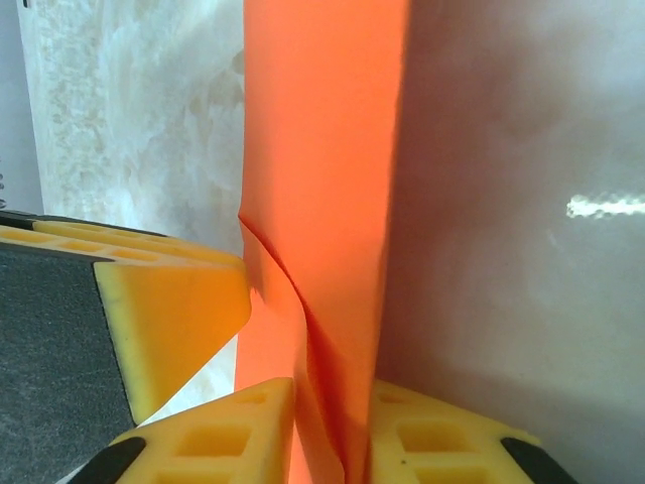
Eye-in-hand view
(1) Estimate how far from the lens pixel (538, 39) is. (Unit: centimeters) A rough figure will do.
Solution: 6 cm
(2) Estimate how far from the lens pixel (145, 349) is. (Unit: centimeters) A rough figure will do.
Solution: 8 cm
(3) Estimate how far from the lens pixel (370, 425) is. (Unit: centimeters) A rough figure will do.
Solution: 7 cm
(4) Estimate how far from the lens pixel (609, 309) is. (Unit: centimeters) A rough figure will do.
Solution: 6 cm
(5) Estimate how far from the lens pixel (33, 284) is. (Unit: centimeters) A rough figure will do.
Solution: 7 cm
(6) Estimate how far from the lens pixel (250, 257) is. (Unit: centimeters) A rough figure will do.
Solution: 12 cm
